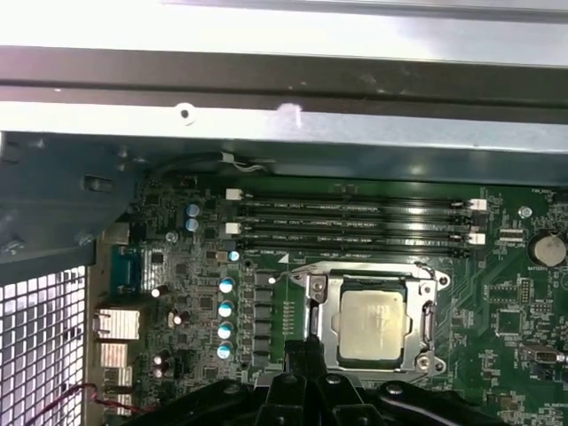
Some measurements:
Q: Locate any case wall with one point.
A: <267, 98>
Q: Estimate the distance that separates the spot at <447, 393> and the spot at <541, 216>.
A: 129 mm
Q: What's the distance between the spot at <76, 92> and the spot at <193, 206>?
A: 143 mm
Q: Give the pixel coordinates of a perforated back panel.
A: <40, 347>
